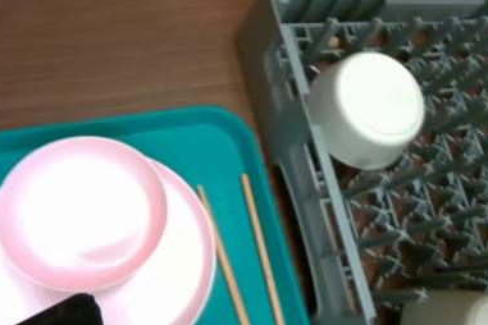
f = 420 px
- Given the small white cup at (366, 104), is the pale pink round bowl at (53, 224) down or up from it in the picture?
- Down.
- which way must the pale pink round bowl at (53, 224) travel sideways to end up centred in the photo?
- Right.
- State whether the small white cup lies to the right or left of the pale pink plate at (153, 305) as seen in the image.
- Right.
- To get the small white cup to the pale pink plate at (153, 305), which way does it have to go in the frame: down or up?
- Down.
